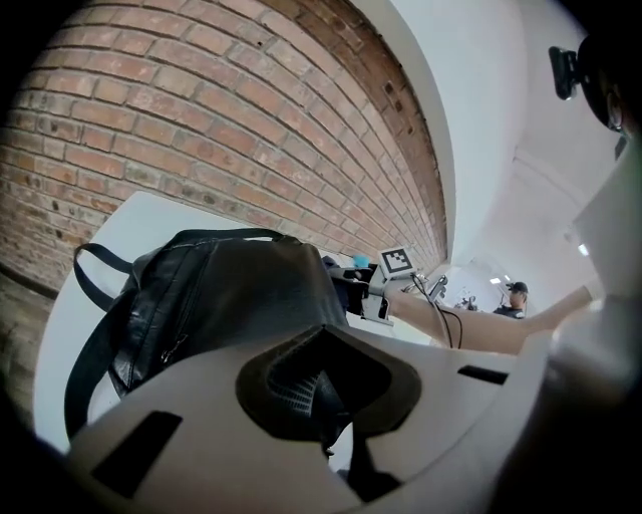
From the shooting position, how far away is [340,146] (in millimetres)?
413

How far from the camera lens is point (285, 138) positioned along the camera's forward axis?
13.34 inches

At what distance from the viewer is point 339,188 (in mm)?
519

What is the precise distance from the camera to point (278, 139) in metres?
0.334

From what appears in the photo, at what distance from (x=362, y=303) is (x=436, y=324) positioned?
0.145 m

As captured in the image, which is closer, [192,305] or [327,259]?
[192,305]

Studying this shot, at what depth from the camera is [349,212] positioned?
2.033 ft

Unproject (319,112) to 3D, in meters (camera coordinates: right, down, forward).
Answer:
(-0.003, -0.376, 0.323)

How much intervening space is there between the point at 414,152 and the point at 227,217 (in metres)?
0.779

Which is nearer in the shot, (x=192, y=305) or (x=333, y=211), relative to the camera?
(x=192, y=305)

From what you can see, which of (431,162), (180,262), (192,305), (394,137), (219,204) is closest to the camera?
(192,305)

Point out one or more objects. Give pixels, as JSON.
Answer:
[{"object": "strap", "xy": [91, 363]}]

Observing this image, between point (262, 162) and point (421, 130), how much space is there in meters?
0.645

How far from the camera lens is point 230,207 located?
39.8 cm

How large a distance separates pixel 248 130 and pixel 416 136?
24.90 inches

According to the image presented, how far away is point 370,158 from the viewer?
48.1 cm

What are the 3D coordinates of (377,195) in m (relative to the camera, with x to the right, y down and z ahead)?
(0.250, -0.252, 0.620)

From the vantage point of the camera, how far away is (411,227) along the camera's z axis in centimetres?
95.0
